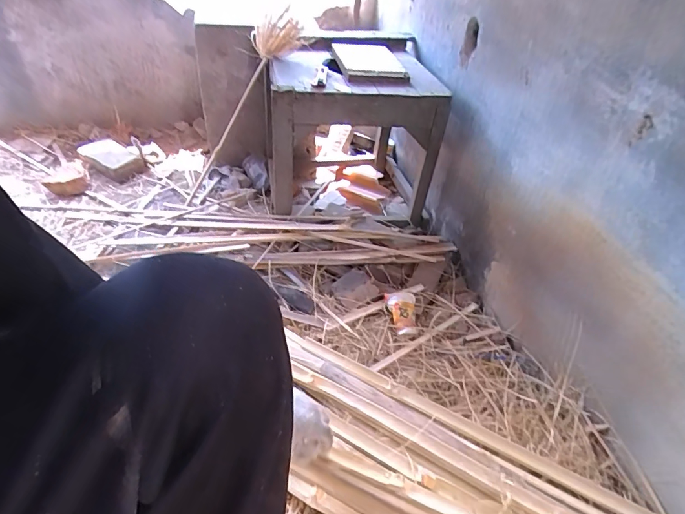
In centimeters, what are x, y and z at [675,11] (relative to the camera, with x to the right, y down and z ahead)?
(39.1, -28.8, 46.9)

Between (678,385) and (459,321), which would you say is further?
(459,321)

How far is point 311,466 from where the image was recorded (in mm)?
607

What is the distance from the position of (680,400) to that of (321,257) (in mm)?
773

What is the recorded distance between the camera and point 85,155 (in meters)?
1.557

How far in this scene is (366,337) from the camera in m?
0.907

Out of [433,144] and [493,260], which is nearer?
[493,260]

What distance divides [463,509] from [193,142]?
1798mm

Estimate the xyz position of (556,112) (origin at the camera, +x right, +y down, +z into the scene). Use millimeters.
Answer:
(377, -256, 705)

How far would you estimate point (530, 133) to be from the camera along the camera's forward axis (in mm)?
761

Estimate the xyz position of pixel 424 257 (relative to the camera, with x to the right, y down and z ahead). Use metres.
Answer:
(0.214, 0.003, 1.049)

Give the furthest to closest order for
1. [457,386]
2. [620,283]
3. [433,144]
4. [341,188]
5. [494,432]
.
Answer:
1. [341,188]
2. [433,144]
3. [457,386]
4. [494,432]
5. [620,283]

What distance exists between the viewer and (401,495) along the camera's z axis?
1.876 feet

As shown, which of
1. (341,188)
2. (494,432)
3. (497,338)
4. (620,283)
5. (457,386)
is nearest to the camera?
(620,283)

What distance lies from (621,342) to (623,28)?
460 mm

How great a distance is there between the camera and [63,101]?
1773mm

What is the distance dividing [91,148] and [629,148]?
1764mm

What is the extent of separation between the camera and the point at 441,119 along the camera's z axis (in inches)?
39.08

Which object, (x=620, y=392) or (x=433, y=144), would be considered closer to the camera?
(x=620, y=392)

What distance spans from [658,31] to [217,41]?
1235 millimetres

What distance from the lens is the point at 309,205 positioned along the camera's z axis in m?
1.417

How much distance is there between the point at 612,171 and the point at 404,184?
97.6cm

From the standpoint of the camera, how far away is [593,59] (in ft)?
1.989
